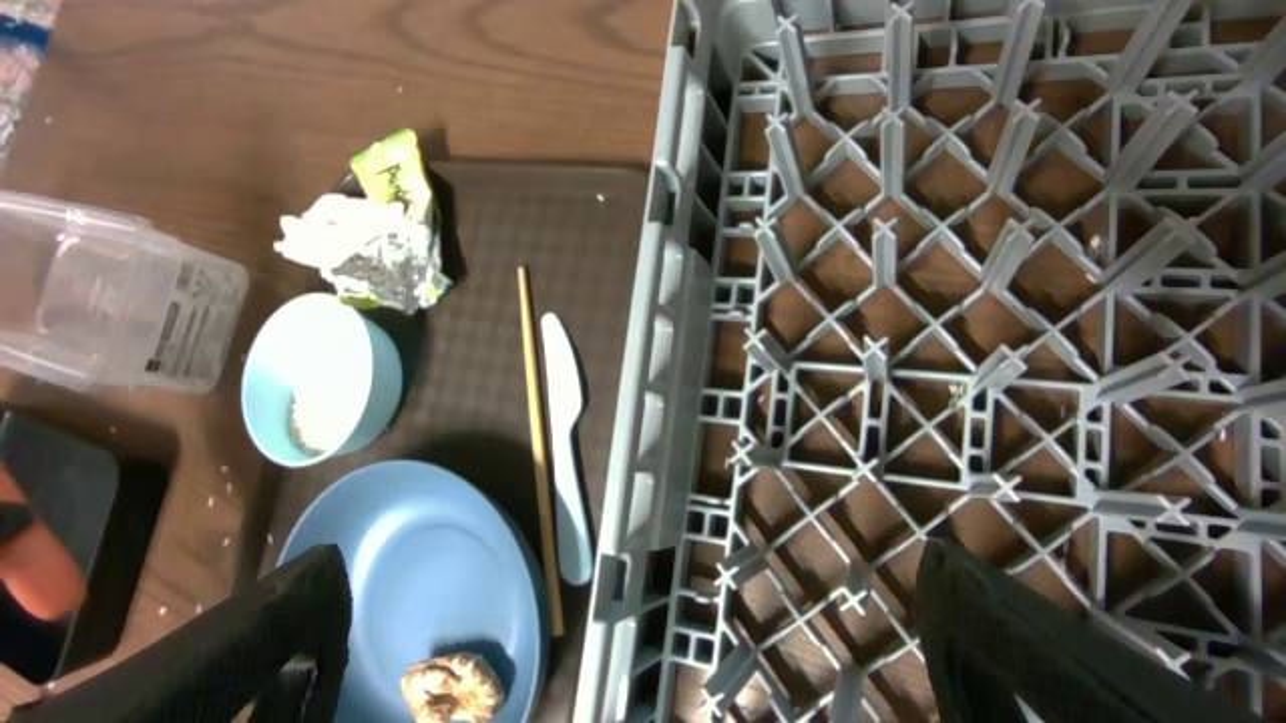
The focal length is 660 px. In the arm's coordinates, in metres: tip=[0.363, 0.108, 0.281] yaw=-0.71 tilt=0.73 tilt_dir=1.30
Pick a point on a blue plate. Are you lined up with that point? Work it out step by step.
Blue plate: at (445, 575)
Going straight down, the gripper lands at: (823, 529)
Error right in the picture: about -0.244 m
Error up in the picture: about -0.033 m
Picture right, in the arm's axes = (cos(yaw), sin(yaw)) = (cos(-0.71), sin(-0.71)) = (0.758, -0.652)
Picture up, in the arm's axes = (-sin(yaw), cos(yaw)) = (0.652, 0.758)
Move = error right * picture right + error up * picture up = -0.244 * (0.758, -0.652) + (-0.033) * (0.652, 0.758) = (-0.206, 0.134) m
Target = tip + move = (0.363, 0.108) + (-0.206, 0.134) = (0.157, 0.242) m
Distance to move = sqrt((-0.206)^2 + 0.134^2) = 0.246 m
Lined up (within 0.02 m)? 0.246 >= 0.02, so no
